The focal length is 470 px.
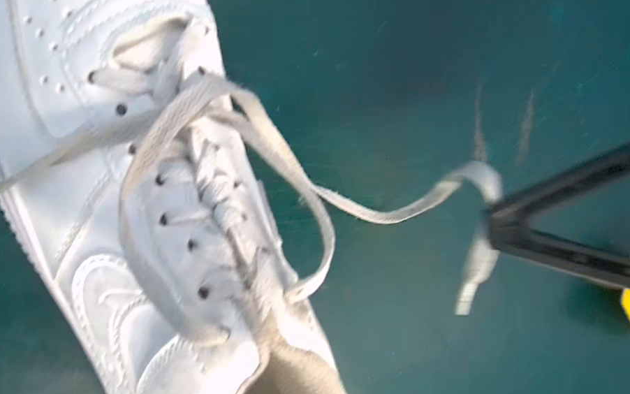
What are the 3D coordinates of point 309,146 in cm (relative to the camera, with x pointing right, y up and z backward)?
(-0.6, 2.5, -27.3)

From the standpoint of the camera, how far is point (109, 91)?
15.3 cm

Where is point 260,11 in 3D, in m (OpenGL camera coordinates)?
(-0.031, 0.091, -0.258)

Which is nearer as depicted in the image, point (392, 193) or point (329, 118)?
point (329, 118)

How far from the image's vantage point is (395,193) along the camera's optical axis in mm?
308

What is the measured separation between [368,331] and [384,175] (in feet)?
0.293

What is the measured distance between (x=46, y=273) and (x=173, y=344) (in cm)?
6.3

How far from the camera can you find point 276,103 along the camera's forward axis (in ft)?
0.857

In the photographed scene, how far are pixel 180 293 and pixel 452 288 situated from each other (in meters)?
0.236

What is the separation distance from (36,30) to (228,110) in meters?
0.071

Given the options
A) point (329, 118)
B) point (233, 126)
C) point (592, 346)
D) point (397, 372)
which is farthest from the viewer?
point (592, 346)

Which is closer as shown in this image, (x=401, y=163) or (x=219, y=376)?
(x=219, y=376)

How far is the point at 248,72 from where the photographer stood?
0.829 ft

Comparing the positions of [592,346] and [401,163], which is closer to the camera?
[401,163]

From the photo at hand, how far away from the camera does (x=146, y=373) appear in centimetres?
13.9

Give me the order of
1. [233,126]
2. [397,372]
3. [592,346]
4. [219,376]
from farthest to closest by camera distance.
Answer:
[592,346], [397,372], [233,126], [219,376]

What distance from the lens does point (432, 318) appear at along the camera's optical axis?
12.70 inches

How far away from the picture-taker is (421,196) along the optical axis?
320 millimetres

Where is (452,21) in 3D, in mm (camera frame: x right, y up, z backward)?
(84, 104, -338)

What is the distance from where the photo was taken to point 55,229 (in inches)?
6.02

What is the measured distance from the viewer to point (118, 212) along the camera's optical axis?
0.478ft

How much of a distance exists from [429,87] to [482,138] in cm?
5.5

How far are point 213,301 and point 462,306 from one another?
24.1cm
